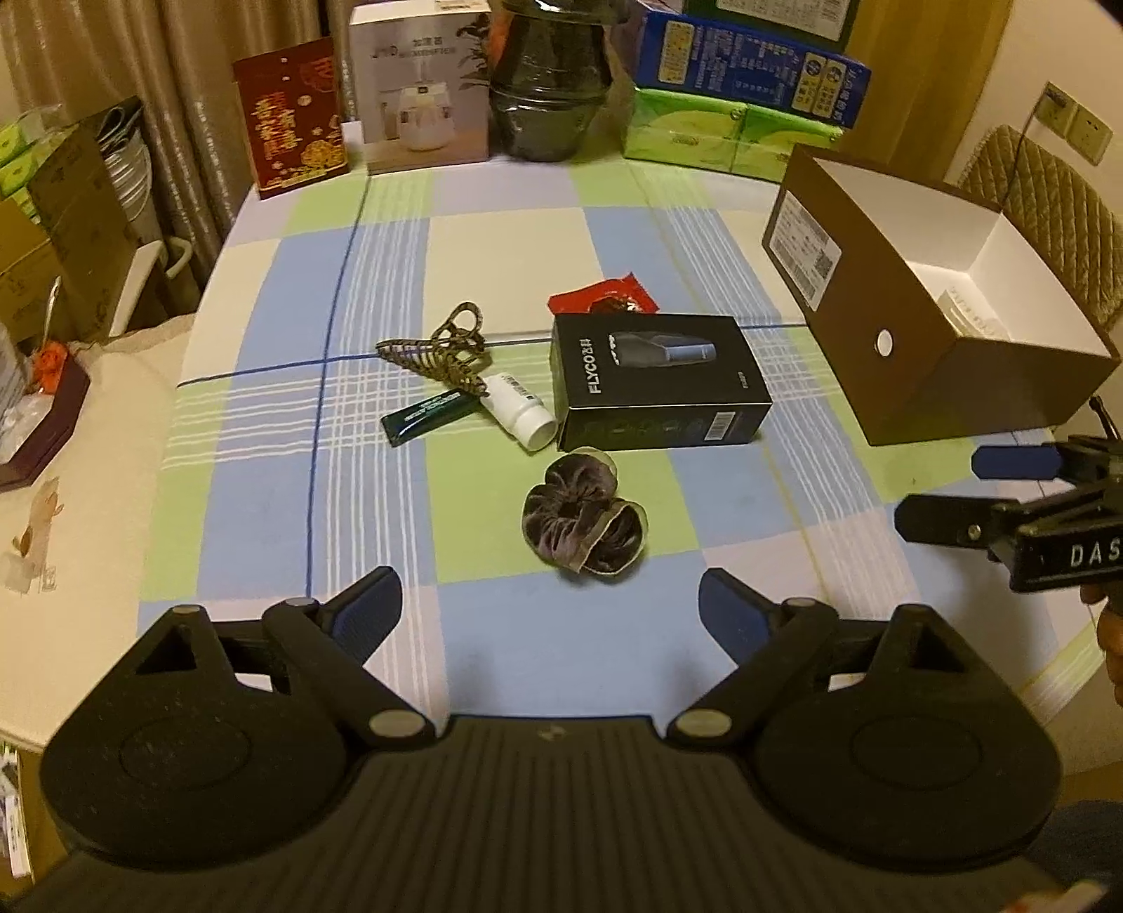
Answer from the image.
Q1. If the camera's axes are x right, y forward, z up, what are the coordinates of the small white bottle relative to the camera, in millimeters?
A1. (-25, 306, 28)

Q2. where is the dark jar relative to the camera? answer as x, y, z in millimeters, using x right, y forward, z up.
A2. (0, 422, 364)

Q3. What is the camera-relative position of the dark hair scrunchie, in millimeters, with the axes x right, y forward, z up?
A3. (11, 249, -33)

